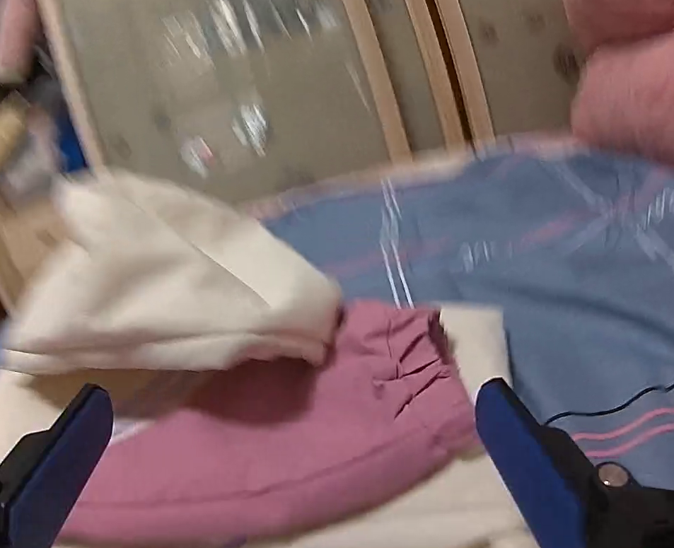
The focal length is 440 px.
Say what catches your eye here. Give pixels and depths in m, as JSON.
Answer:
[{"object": "pink sleeve cuff", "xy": [304, 422], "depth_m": 0.216}, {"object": "hood", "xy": [177, 288], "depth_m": 0.251}]

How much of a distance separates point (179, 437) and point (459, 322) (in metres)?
0.208

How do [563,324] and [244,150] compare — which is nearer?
[563,324]

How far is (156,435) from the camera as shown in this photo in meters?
0.222

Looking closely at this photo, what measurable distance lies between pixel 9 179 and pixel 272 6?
1.058 meters

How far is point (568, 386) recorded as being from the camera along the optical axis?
0.897 feet

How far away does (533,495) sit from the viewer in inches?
3.17

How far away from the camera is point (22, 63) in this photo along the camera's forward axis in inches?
38.30

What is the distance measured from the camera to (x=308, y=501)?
0.184 m

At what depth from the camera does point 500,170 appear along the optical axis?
0.768 metres

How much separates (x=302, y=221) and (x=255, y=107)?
0.415 metres

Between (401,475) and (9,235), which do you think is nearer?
(401,475)

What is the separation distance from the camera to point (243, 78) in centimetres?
99.8

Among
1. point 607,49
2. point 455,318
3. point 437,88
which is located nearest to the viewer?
point 455,318

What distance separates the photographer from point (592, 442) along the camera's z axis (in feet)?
0.722

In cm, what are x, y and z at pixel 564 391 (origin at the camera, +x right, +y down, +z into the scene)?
(16.2, 8.2, 27.1)

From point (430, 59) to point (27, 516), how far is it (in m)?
1.148

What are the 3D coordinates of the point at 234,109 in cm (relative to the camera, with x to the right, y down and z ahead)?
(-25.5, -41.8, 103.0)
